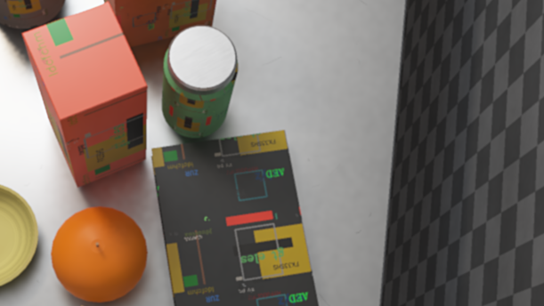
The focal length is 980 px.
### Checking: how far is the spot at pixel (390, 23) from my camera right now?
98.5 centimetres

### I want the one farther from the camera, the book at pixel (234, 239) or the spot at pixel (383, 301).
the spot at pixel (383, 301)

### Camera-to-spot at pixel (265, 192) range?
89.2 centimetres

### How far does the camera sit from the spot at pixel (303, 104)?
94.9 centimetres

